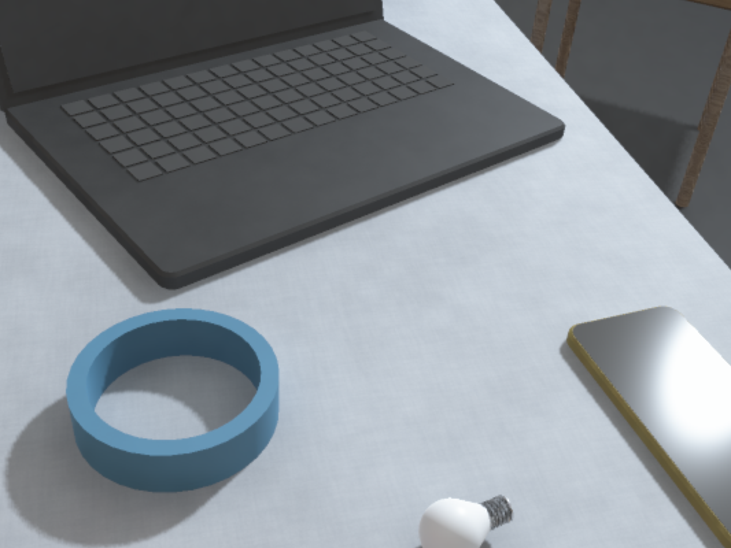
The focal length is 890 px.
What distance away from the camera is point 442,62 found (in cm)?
71.2

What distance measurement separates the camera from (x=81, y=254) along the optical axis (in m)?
0.506

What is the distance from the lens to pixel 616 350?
459 mm

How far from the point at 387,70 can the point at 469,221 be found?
0.188 m

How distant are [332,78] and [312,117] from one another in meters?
0.063

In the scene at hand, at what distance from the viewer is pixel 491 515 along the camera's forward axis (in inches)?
14.22

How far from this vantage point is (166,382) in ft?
1.418

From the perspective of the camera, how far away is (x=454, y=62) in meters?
0.714

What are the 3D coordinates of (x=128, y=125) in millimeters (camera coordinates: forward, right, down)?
(596, -157, -98)

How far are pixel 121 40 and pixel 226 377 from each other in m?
0.312

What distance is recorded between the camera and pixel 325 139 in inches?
23.71

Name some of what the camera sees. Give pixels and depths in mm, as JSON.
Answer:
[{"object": "phone", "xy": [712, 432], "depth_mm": 417}, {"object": "laptop", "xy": [213, 51], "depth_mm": 683}, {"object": "bulb", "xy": [461, 528], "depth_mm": 347}]

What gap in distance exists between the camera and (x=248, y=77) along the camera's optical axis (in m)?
0.665

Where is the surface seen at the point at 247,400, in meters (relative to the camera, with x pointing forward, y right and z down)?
(0.426, -0.056, 0.060)
